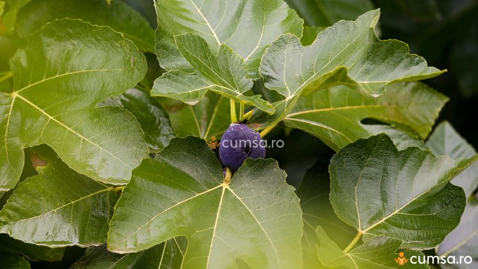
I want to know how far the ripe fig at (240, 146) is from the camera. I need it in centimeters. A rough figure will do. Just the number.
Answer: 68
I want to know how far the large lobed leaf at (339, 62) is from the camera. I need it in centimeters. A rough figure will do. Just the number.
Answer: 67
I want to know how far the spot at (83, 184) is from the camera. I need it in centimeters. A rough figure will do. Just the number.
Answer: 70
I want to know how far the spot at (182, 193) is from the camera. I need it in centimeters. A rough figure will do. Just the number.
Answer: 65
I want to know how far the spot at (447, 200) is from the camera. I need it in centimeters. A rough figure will do. Just the number.
Answer: 71
